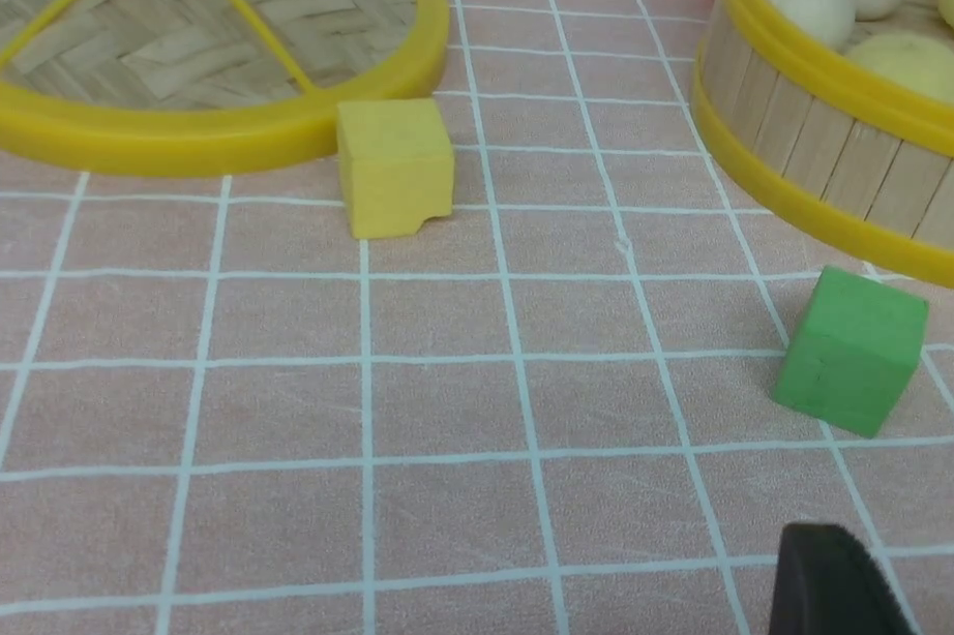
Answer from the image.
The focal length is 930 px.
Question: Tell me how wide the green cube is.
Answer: The green cube: about 3.9 cm.

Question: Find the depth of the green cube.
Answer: 29.9 cm or so.

